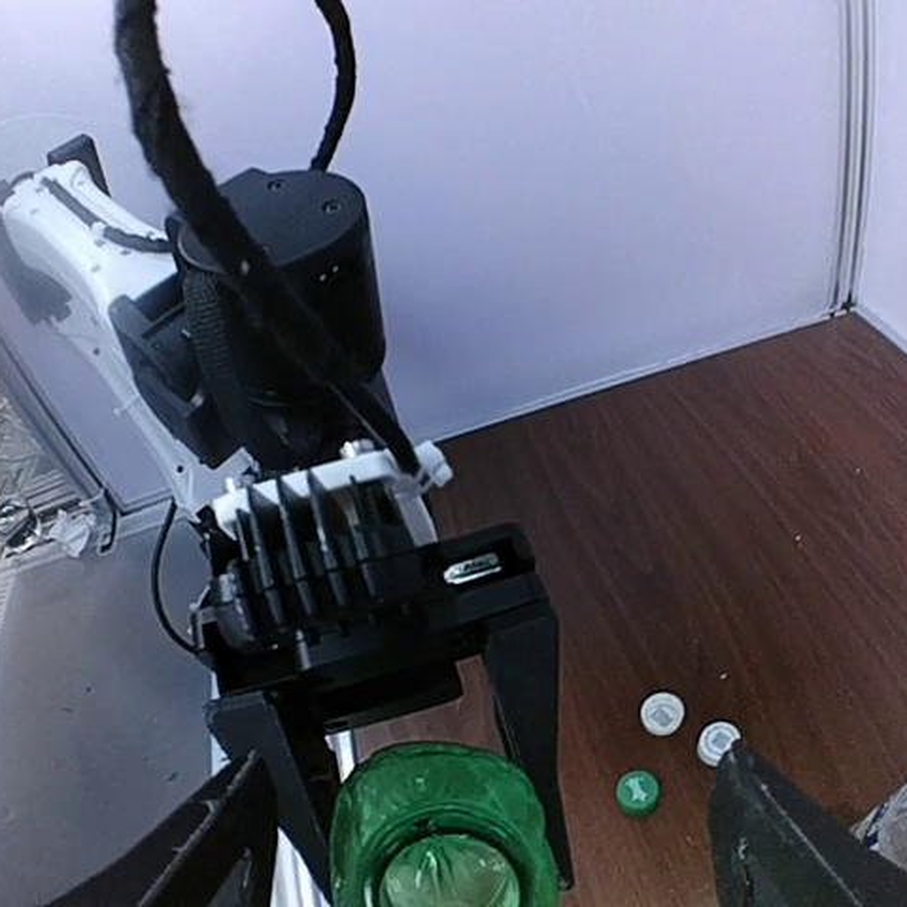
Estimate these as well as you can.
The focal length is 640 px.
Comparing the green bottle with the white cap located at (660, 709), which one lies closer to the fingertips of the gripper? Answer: The green bottle
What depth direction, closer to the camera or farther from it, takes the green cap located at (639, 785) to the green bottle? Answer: Closer
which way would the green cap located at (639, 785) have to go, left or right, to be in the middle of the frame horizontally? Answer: Left
